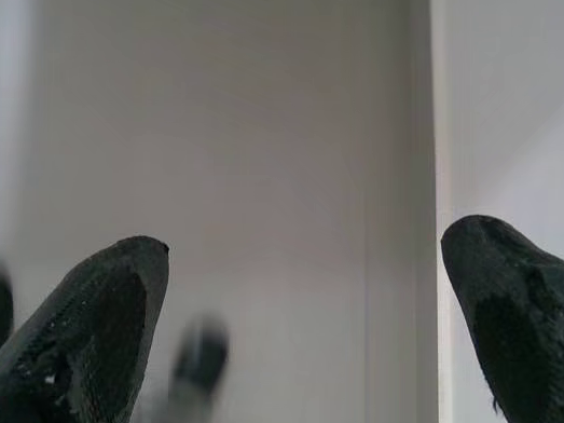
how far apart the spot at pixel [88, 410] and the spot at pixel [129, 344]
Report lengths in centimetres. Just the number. 1.4
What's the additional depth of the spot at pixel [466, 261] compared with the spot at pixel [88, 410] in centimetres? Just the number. 2.3
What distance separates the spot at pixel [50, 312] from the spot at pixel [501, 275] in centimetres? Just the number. 7.4
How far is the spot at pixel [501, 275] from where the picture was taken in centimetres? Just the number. 7.6
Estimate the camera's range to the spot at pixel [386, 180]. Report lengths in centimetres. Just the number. 83.8
